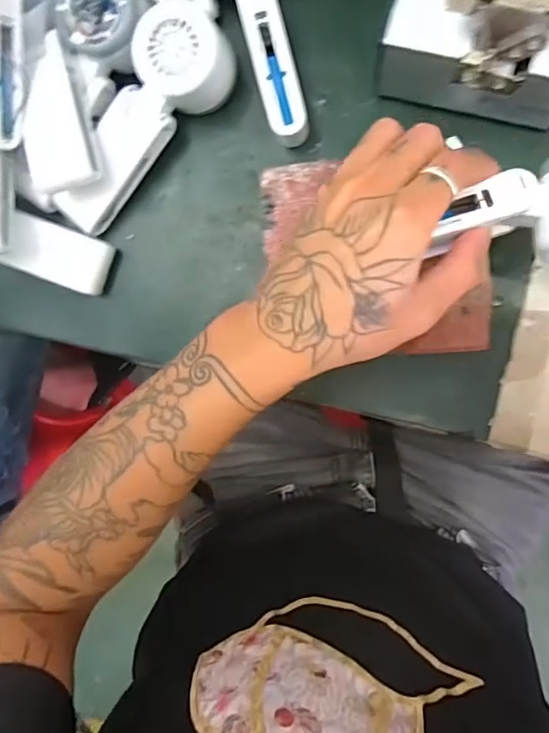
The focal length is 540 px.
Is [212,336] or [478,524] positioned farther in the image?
[478,524]

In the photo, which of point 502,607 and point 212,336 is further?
point 502,607

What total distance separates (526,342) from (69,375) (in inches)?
32.53

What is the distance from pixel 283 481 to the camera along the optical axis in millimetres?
561

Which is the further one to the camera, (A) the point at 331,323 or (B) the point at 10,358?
(B) the point at 10,358

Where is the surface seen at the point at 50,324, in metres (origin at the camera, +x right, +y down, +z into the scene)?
(-0.175, -0.033, 0.424)

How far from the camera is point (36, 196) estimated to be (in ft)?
1.292

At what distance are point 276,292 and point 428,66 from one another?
0.682ft

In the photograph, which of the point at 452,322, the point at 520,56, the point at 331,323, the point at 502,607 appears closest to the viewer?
the point at 331,323

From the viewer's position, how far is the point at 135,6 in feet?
1.137

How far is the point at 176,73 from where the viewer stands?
0.347 metres

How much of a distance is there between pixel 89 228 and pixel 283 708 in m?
0.327

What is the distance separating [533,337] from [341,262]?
0.648ft

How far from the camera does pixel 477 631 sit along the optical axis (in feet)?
1.302

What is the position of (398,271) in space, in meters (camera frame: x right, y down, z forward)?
(0.058, -0.045, 0.249)

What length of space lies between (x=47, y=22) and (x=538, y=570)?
114.0 centimetres

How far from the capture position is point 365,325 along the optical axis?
0.263 meters

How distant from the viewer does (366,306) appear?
0.257 m

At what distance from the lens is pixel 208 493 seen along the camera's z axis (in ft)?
1.842

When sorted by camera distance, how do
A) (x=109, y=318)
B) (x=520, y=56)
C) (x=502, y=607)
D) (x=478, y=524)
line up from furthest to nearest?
(x=478, y=524) → (x=502, y=607) → (x=109, y=318) → (x=520, y=56)

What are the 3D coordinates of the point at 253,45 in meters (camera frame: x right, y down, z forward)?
(-0.013, -0.211, 0.346)

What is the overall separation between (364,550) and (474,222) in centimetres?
31.7

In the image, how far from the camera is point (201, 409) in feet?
0.930
